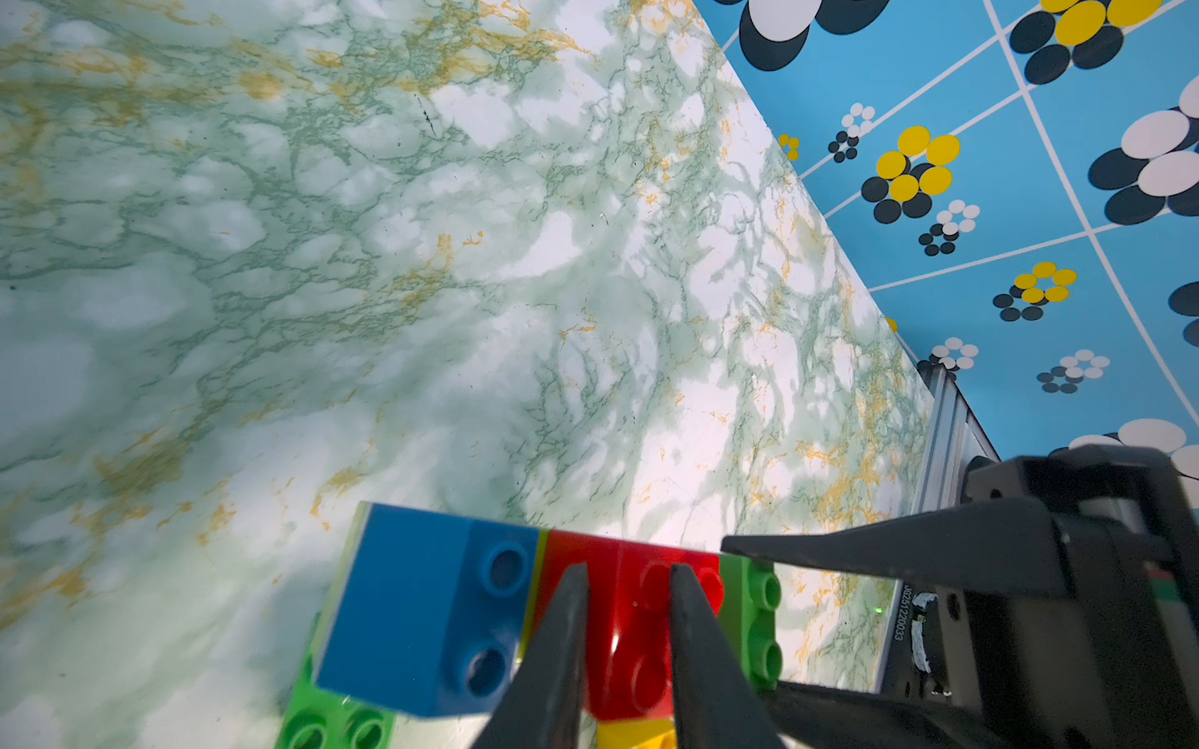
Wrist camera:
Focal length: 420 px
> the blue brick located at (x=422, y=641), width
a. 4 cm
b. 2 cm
a
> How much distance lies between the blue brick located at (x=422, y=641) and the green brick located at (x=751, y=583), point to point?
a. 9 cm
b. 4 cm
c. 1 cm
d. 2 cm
a
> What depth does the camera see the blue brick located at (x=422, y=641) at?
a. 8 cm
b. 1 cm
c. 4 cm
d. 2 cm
a
